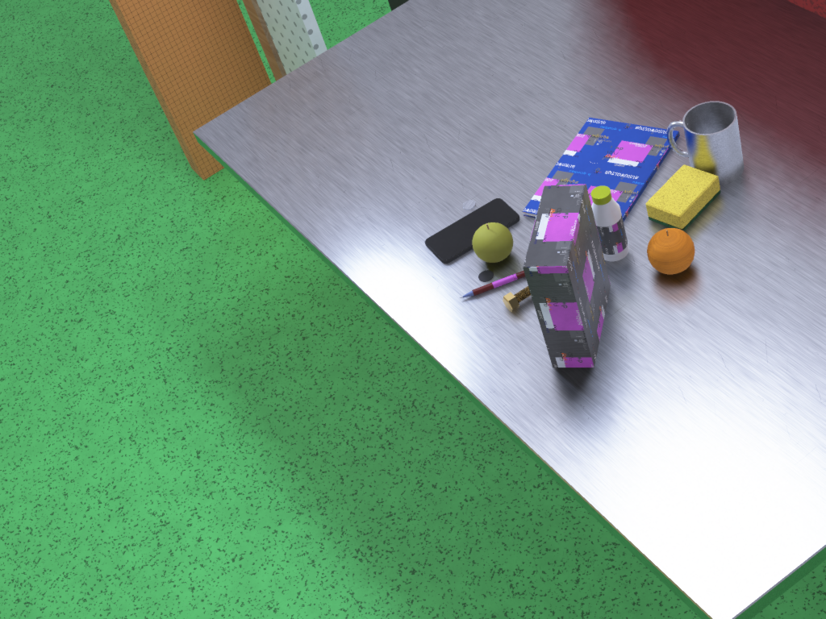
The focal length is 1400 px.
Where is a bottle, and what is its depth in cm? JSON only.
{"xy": [609, 224], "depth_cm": 214.7}
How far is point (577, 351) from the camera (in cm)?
203.9
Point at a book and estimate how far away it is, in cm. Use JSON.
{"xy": [609, 161], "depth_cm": 235.7}
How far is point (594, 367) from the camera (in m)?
2.06
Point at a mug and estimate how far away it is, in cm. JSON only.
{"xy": [711, 140], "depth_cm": 219.2}
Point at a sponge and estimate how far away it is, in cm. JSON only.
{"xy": [683, 197], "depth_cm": 220.7}
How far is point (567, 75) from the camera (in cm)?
257.4
